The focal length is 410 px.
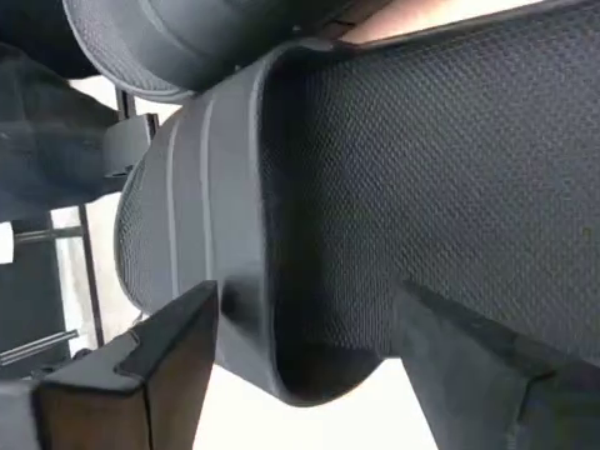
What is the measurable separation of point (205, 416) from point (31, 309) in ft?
6.276

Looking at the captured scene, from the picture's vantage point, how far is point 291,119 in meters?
0.125

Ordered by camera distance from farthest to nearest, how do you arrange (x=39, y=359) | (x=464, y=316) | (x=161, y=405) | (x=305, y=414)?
(x=39, y=359) → (x=305, y=414) → (x=464, y=316) → (x=161, y=405)

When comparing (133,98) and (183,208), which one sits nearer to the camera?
(183,208)

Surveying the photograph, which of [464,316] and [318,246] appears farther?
[318,246]

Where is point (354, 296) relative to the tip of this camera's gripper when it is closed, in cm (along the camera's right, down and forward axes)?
(1.6, 0.3, 1.9)

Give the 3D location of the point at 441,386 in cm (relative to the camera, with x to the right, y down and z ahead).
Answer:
(2.8, 3.2, 8.2)

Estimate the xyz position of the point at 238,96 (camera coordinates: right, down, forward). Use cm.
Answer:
(-1.7, -3.5, 11.1)

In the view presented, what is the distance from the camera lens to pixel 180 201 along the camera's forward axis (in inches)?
5.43

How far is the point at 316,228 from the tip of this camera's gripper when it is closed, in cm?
2.6

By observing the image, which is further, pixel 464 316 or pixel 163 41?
pixel 163 41

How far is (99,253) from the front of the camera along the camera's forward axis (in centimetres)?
169.1

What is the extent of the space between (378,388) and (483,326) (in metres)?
0.090

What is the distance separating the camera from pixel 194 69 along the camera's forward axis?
0.471 ft

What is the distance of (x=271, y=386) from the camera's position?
10.9cm

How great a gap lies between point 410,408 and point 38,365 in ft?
6.816

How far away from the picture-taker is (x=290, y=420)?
18.5 centimetres

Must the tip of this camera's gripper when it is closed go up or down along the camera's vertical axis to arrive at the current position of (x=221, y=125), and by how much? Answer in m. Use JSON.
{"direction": "up", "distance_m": 0.048}

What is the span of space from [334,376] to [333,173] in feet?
0.202

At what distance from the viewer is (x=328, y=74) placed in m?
0.123

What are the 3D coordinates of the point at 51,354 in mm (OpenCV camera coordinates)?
(-1156, 603, 1770)

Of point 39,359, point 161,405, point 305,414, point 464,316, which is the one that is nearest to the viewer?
point 161,405

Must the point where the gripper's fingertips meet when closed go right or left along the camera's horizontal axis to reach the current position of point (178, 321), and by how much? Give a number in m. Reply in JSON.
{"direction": "left", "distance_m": 0.024}

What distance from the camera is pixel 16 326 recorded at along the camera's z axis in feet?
5.462

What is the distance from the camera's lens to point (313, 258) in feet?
0.423

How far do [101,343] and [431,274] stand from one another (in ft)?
6.514

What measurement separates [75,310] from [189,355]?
6.866 ft
